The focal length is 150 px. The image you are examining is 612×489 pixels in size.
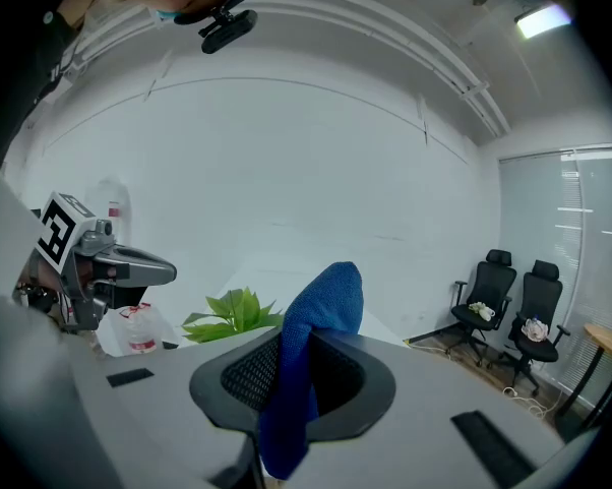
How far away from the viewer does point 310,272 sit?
0.961m

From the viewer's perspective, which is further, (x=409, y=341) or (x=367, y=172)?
(x=409, y=341)

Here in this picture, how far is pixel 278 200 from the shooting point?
0.867 metres

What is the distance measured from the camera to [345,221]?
962 millimetres

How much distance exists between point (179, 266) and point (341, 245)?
41.04 inches

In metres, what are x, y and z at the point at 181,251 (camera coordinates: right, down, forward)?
(-0.763, 0.039, 0.786)

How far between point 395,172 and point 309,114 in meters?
0.721

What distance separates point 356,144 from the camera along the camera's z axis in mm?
912

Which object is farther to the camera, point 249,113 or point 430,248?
point 430,248

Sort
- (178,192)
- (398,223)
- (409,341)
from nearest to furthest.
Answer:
(178,192), (398,223), (409,341)

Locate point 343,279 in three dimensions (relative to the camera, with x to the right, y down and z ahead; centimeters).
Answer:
(2.5, 2.3, 10.1)

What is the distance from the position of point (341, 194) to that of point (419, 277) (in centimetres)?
97.9

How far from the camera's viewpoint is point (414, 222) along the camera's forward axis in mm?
1062

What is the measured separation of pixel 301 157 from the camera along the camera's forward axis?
33.83 inches

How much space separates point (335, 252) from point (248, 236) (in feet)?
1.797

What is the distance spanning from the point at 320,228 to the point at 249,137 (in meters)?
0.702

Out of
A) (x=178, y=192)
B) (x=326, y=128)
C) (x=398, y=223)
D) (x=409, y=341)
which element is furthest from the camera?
(x=409, y=341)

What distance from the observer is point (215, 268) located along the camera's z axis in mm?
841

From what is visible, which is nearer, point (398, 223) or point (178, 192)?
point (178, 192)

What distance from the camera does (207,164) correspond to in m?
0.756

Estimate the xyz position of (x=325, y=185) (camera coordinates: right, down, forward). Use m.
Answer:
(0.122, -0.362, 0.911)

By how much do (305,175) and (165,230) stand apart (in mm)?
934

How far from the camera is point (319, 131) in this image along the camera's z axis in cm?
85.8
